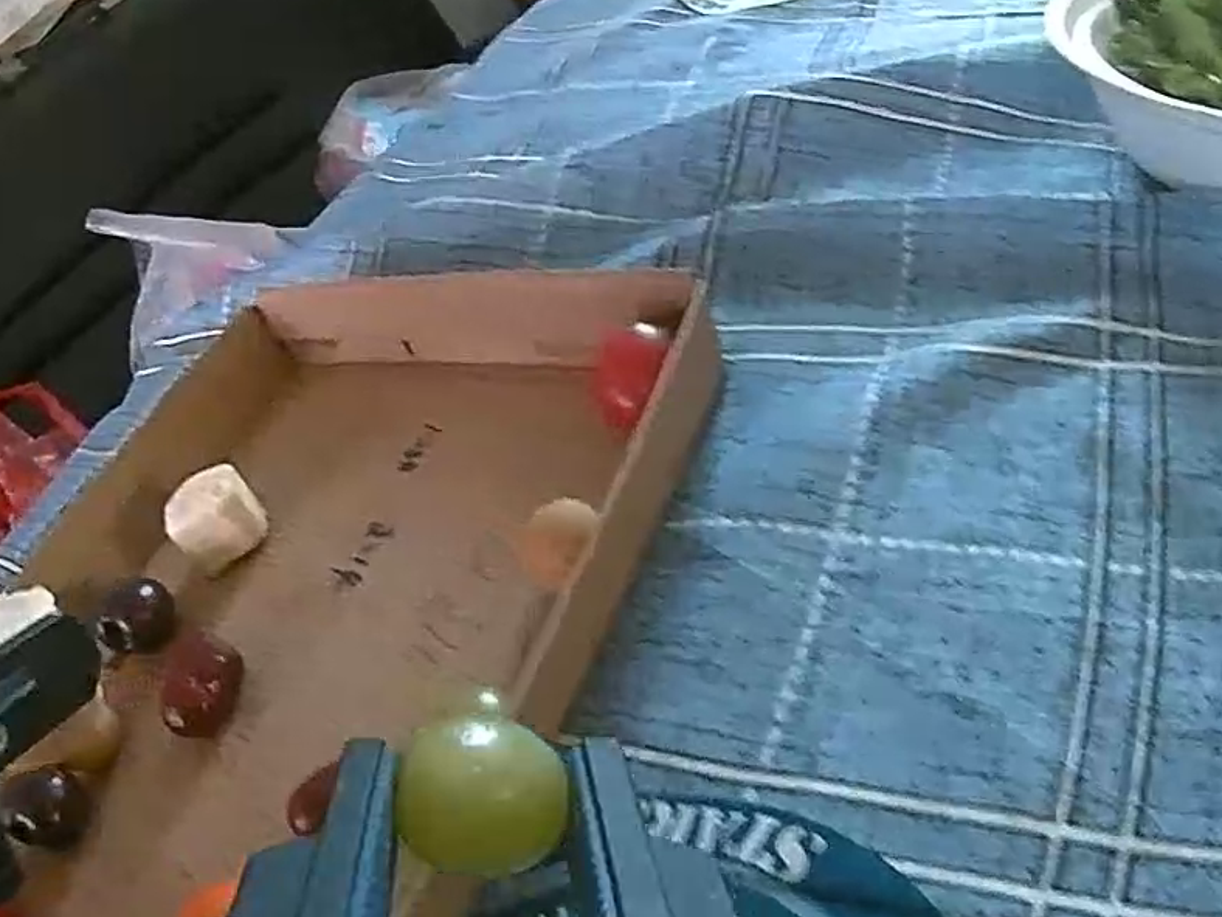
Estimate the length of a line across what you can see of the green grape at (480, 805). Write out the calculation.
Physical size ≈ 1.9 cm
Edge pixels: (475, 874), (488, 717)
Apparent size = √((488 − 475)² + (874 − 717)²) = 158 px
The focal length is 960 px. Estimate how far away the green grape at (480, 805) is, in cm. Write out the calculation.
Distance from the camera = focal length × physical size / apparent size = 960 × 1.9 / 158 = 11.5 cm
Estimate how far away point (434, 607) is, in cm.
26.9
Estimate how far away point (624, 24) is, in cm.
49.9
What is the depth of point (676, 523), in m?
0.256
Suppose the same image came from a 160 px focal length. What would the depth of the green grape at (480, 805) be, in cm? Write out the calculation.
Distance from the camera = focal length × physical size / apparent size = 160 × 1.9 / 158 = 1.9 cm
